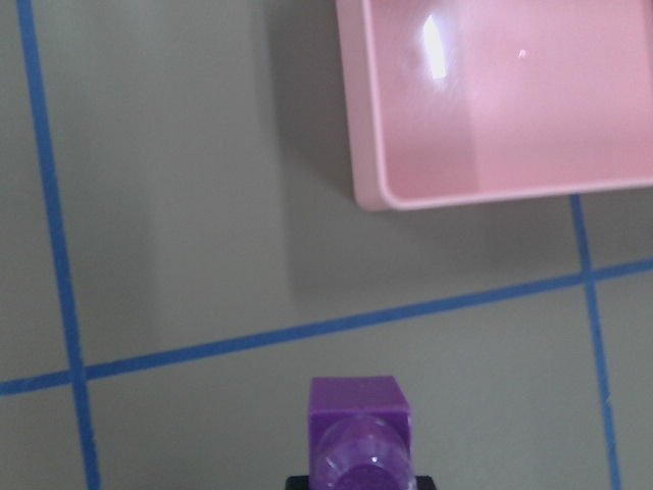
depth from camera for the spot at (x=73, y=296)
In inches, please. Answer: 13.0 inches, roughly.
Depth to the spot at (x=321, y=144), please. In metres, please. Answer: About 0.364 metres from the camera.
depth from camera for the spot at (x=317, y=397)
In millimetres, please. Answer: The camera is 183 millimetres from the spot at (x=317, y=397).
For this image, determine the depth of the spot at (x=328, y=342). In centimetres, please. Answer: That's 35.9 centimetres.
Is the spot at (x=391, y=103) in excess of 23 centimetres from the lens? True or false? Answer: True
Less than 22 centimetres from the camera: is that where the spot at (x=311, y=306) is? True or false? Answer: False
